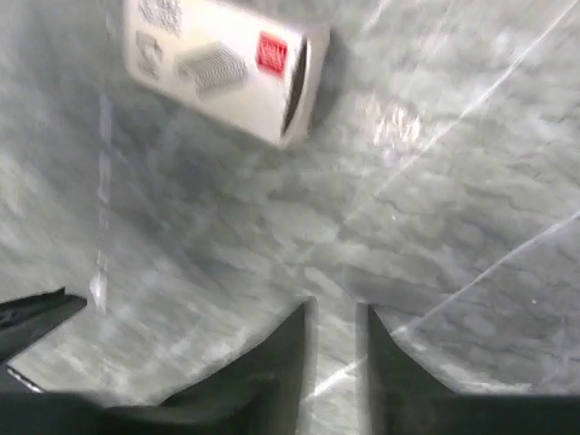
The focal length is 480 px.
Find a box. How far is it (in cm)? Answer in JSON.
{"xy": [242, 67], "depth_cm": 12.7}
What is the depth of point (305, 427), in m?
0.207
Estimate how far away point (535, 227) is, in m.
0.130
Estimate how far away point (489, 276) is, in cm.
14.1
